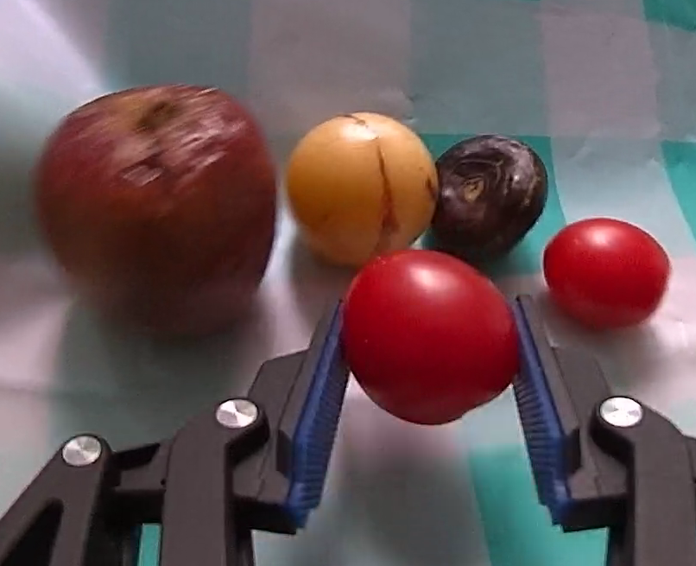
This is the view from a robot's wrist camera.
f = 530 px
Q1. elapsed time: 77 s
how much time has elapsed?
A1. 77 s

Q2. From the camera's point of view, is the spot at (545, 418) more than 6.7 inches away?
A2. no

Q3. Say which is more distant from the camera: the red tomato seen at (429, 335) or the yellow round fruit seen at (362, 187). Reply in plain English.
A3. As for the red tomato seen at (429, 335) and the yellow round fruit seen at (362, 187), the farther away is the yellow round fruit.

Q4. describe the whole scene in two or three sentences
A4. A dark gripper with blue finger pads has a shiny red tomato between its jaws. Behind it are a brownish-red apple, a yellow round fruit with a brown crack, a dark wrinkled fruit and a smaller red tomato. They all sit on a green and white checked cloth.

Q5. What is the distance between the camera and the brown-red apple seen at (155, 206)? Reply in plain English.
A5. The distance from the camera to the brown-red apple seen at (155, 206) is 4.1 inches.

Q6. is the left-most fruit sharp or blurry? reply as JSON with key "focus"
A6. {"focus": "blurry"}

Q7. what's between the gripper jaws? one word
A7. Tomato

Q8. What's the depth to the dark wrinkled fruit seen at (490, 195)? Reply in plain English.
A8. The dark wrinkled fruit seen at (490, 195) sits 6.0 inches from the camera.

